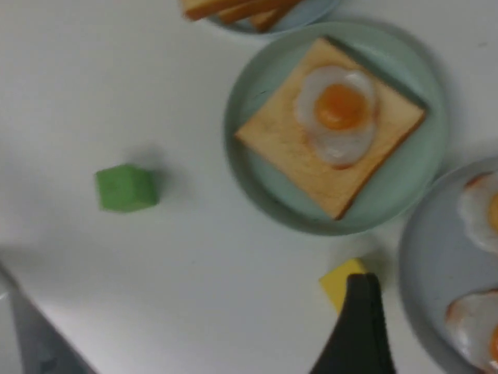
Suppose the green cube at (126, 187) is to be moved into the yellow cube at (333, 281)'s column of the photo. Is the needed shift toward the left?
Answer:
no
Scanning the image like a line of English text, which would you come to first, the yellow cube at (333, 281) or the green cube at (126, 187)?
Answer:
the green cube
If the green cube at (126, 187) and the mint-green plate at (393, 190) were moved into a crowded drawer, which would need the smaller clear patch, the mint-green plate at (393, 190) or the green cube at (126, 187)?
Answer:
the green cube
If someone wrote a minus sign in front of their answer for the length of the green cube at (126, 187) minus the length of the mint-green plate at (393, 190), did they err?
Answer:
no
